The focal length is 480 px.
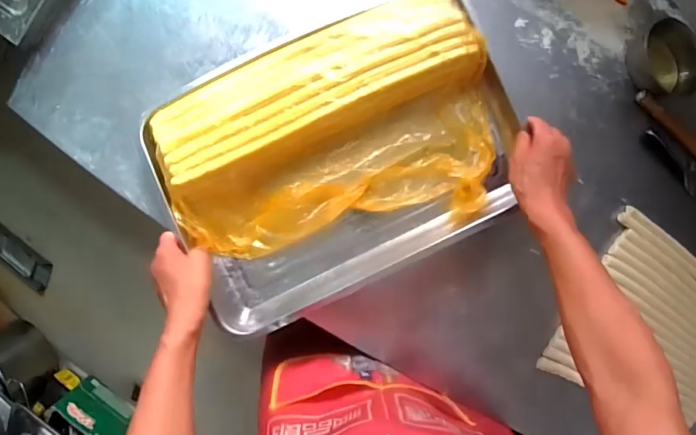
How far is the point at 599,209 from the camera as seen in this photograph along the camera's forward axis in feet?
2.164

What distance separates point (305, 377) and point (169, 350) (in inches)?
7.71

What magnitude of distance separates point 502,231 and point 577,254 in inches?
14.54

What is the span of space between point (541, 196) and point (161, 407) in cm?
47.2

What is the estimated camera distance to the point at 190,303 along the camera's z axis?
0.519 metres

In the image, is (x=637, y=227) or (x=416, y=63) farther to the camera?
(x=637, y=227)

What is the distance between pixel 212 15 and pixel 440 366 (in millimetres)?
622

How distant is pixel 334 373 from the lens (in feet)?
1.975

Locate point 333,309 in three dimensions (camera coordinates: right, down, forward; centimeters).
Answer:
(-2.2, 13.2, 67.9)

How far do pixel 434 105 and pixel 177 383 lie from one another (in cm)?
46.8

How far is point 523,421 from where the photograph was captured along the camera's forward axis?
68.5cm

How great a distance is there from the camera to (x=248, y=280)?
25.61 inches

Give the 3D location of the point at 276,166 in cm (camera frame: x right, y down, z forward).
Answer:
(-9.3, -6.5, 60.7)

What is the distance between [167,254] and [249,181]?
0.141 meters

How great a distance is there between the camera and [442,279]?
28.02 inches

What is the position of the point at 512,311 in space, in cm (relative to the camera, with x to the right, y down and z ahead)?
(24.6, 14.2, 67.3)

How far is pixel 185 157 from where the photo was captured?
0.575 meters

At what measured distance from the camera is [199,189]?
1.946ft

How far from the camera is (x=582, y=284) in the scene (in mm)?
431
